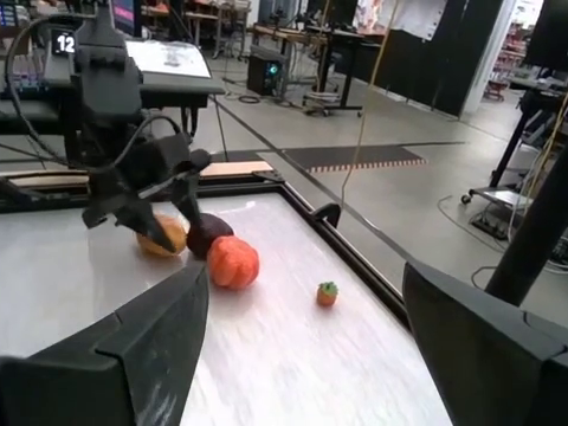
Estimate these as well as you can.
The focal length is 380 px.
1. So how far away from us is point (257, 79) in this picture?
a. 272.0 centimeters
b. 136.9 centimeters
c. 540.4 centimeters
c
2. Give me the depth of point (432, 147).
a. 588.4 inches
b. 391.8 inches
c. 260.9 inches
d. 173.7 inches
d
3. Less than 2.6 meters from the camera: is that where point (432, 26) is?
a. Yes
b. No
b
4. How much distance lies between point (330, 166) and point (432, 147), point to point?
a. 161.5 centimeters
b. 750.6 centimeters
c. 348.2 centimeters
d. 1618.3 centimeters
a
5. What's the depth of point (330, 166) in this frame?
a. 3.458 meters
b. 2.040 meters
a
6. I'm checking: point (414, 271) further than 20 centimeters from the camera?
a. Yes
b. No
b
